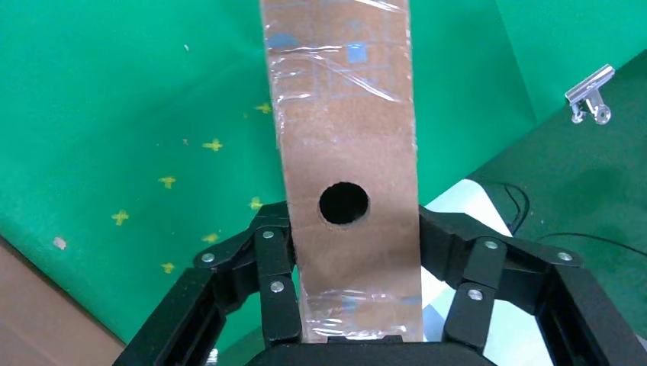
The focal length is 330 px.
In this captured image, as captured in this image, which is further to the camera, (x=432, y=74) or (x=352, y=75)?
(x=432, y=74)

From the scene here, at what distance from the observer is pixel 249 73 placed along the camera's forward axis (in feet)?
1.078

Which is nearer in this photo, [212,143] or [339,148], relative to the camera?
[339,148]

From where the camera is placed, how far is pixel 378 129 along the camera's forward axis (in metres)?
0.122

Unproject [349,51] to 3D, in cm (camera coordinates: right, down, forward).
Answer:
(0.9, -4.8, 11.7)

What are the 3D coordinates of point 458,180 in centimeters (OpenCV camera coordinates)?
(18.4, -0.9, 45.2)

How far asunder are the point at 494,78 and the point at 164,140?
0.398m

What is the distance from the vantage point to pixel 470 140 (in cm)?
43.7

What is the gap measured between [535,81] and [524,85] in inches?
0.69

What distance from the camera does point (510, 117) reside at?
44.6 cm

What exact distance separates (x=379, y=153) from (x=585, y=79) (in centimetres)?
49.8

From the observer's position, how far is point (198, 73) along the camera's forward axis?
31.6cm

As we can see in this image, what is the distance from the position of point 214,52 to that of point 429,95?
0.250 metres

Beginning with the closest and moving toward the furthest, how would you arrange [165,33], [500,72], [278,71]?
1. [278,71]
2. [165,33]
3. [500,72]

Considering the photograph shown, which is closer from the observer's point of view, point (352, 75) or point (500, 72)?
point (352, 75)

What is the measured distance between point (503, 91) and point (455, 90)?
2.90 inches

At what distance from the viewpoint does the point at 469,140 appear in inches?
17.19

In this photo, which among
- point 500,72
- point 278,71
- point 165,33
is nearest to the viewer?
point 278,71

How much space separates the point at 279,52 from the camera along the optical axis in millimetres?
117

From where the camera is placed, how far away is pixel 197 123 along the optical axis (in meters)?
0.328

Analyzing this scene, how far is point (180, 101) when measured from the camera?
31.9 cm

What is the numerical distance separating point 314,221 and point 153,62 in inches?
10.47

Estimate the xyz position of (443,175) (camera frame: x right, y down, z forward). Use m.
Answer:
(0.159, -0.015, 0.441)
